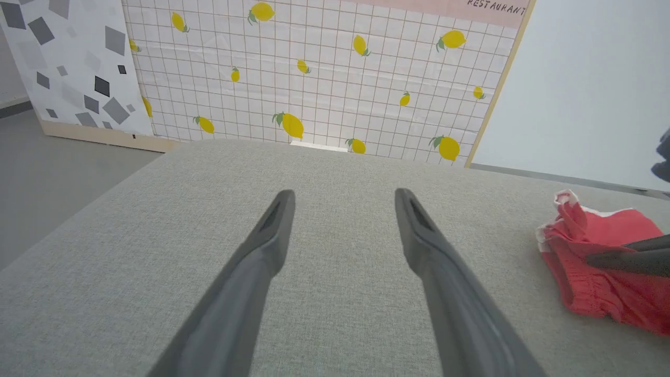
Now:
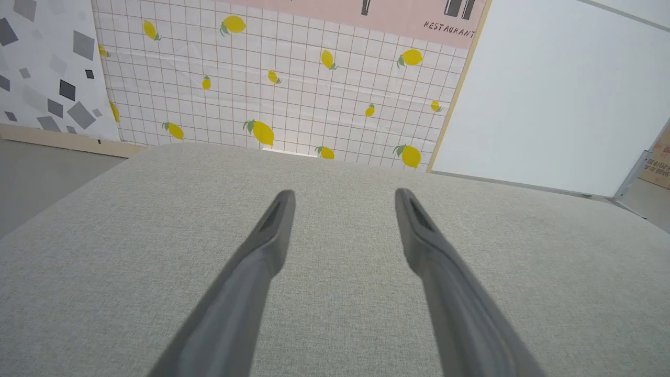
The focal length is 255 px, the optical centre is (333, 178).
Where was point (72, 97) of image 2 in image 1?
[107, 93]
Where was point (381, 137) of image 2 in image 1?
[416, 128]
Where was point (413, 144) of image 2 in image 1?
[451, 135]
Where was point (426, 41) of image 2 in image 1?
[470, 21]
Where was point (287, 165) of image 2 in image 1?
[323, 163]
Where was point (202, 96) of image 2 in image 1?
[231, 88]
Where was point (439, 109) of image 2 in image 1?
[483, 96]
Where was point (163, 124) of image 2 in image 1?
[194, 118]
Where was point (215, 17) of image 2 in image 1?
[243, 5]
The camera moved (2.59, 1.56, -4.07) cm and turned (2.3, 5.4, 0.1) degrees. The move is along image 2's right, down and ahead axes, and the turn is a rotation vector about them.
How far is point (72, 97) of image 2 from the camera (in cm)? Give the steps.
In image 1: (107, 93)
Lens distortion: too large to triangulate
Depth ≈ 92.0 cm
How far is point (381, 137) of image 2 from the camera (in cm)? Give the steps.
In image 1: (416, 128)
Lens distortion: small
With the camera's turn undone = (416, 128) rotated by (-2.3, -5.4, -0.1) degrees = (390, 140)
Shift in x = 390 - 381 = 9 px, too small to triangulate
Depth ≈ 97.8 cm
